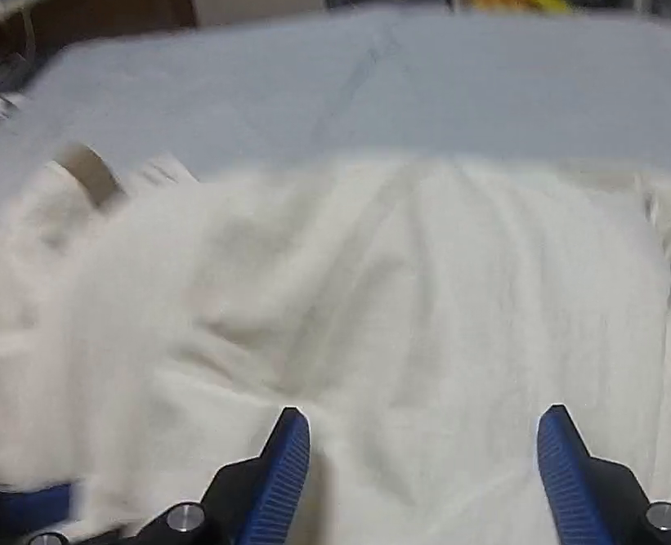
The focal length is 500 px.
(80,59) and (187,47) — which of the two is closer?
(187,47)

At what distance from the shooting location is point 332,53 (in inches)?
23.65

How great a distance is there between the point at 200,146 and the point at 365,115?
16.5 cm

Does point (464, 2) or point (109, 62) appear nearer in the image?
point (109, 62)

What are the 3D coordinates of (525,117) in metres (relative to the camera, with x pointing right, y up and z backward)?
(0.165, 0.141, -0.406)

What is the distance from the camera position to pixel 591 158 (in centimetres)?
34.3

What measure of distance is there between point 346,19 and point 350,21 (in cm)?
2.0

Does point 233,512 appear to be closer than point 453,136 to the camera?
Yes

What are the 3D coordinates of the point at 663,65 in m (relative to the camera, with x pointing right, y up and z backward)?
(0.373, 0.254, -0.456)

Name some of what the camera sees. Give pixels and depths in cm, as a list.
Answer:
- grey-blue sheet (429, 76): 49.7 cm

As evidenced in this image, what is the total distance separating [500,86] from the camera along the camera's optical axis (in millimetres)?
460

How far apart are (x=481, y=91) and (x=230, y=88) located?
0.993ft

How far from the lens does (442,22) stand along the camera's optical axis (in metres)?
0.626

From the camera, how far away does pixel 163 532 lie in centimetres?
7.3

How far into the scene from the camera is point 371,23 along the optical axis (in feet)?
2.188

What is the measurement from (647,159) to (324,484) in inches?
14.28

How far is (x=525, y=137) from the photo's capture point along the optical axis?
0.380 m

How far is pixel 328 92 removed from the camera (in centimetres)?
51.1
